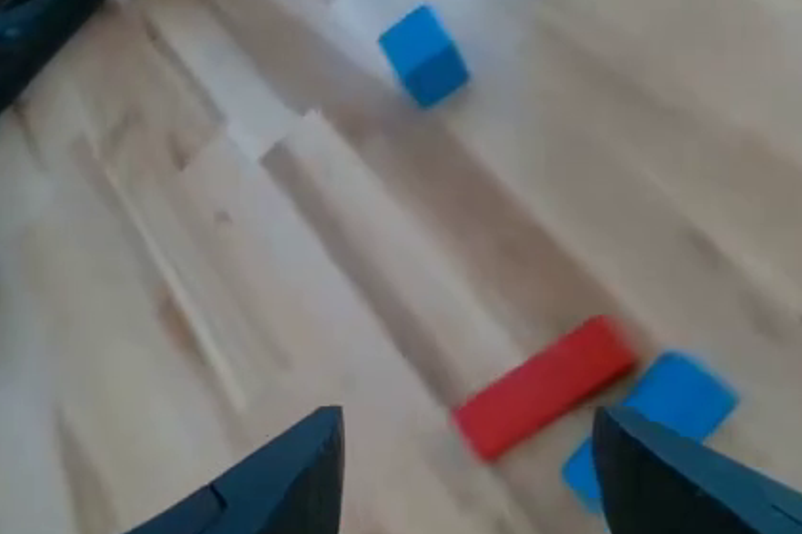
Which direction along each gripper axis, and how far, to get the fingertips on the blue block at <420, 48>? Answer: Left: 0.008 metres, up: 0.076 metres, forward: 0.226 metres.
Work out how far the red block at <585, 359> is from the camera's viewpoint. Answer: 0.246 metres.
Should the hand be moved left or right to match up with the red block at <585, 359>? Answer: Right.
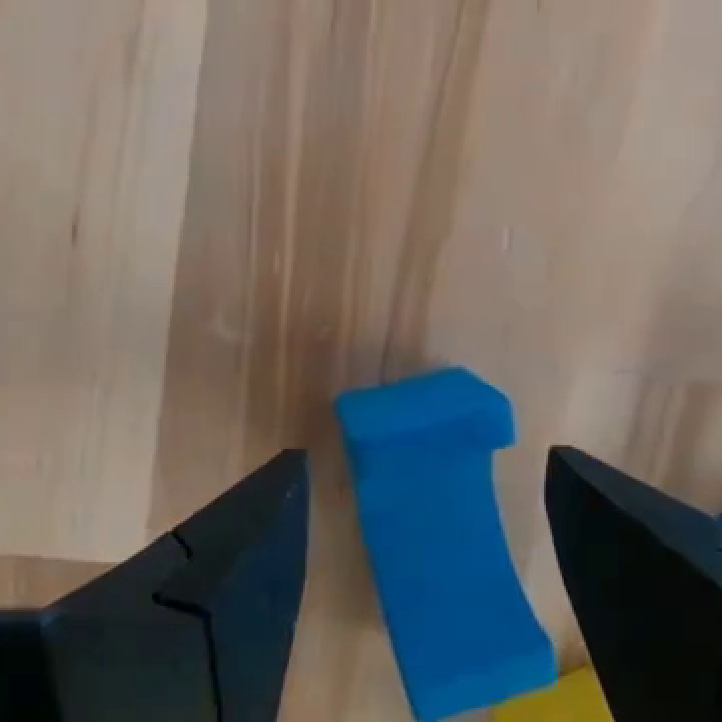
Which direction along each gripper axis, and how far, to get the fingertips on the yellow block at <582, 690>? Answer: Right: 0.041 metres, down: 0.075 metres, forward: 0.024 metres.
